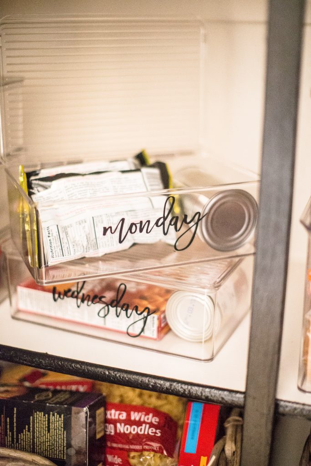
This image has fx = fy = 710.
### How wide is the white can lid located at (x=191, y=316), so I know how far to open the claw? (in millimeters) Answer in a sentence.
The span of the white can lid located at (x=191, y=316) from edge to edge is 70 millimeters.

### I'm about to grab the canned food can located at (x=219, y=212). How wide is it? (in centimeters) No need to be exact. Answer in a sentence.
A grasp on the canned food can located at (x=219, y=212) requires a jaw opening of about 7 centimeters.

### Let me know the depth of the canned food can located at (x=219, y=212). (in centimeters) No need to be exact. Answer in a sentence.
The z-distance from the camera to the canned food can located at (x=219, y=212) is 84 centimeters.

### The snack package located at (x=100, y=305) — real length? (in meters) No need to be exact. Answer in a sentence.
The physical length of the snack package located at (x=100, y=305) comes to roughly 0.19 meters.

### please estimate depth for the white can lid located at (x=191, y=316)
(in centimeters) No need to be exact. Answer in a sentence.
The depth of the white can lid located at (x=191, y=316) is 87 centimeters.

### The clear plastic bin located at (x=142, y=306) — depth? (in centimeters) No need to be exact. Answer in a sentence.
Seen from the camera, the clear plastic bin located at (x=142, y=306) lies at a depth of 88 centimeters.

